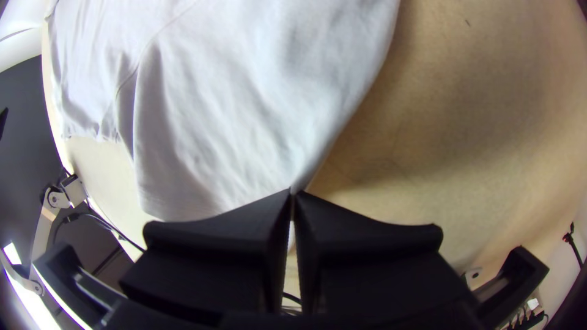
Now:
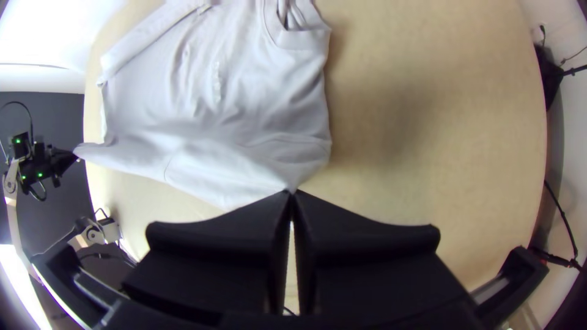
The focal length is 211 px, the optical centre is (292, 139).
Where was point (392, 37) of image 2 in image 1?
out of view
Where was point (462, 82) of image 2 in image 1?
out of view
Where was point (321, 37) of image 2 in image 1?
out of view
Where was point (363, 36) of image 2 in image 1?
out of view
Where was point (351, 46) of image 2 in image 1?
out of view
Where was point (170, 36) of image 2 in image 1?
out of view
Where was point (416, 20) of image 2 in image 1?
out of view
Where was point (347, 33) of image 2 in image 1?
out of view
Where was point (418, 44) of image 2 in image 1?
out of view
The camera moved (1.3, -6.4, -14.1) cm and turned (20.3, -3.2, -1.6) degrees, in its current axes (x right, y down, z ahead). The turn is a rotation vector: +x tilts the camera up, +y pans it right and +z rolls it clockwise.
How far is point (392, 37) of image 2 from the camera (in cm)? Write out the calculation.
In image 1: out of view, so can't triangulate
Estimated depth: about 18.9 cm
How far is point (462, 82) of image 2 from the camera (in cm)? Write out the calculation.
In image 1: out of view, so can't triangulate
Estimated depth: about 16.6 cm
